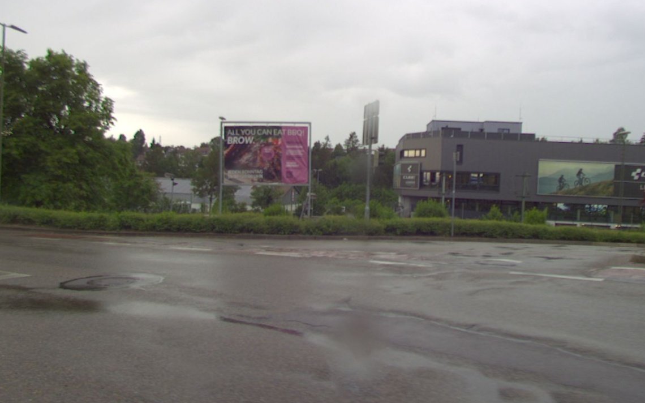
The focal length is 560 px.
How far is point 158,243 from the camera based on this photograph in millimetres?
17014

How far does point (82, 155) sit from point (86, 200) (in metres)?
2.22

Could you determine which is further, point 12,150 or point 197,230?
point 12,150

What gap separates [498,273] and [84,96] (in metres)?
24.3

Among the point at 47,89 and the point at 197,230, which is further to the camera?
the point at 47,89

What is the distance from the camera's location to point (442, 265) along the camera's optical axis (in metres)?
11.3

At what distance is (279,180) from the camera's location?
20.0m

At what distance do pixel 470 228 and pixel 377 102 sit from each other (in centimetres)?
588

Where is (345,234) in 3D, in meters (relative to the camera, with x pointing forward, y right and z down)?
(19.00, 0.81, 1.06)

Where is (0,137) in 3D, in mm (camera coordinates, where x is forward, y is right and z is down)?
(23564, -13401, -2599)

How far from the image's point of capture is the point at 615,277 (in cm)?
946

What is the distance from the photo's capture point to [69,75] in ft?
92.7

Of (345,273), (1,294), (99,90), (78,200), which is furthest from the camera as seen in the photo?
(99,90)

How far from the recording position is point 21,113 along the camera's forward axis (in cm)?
2526

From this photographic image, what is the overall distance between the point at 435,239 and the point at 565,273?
393 inches

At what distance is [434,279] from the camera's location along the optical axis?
372 inches

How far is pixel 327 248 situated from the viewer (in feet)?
50.1

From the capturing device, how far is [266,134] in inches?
788

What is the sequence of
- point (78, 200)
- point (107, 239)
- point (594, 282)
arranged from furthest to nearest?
point (78, 200) → point (107, 239) → point (594, 282)

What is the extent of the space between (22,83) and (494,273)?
23.8 m

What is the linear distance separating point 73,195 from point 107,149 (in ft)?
13.6

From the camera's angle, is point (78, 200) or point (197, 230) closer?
point (197, 230)

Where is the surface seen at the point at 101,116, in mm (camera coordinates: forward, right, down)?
(26470, -10336, -3846)
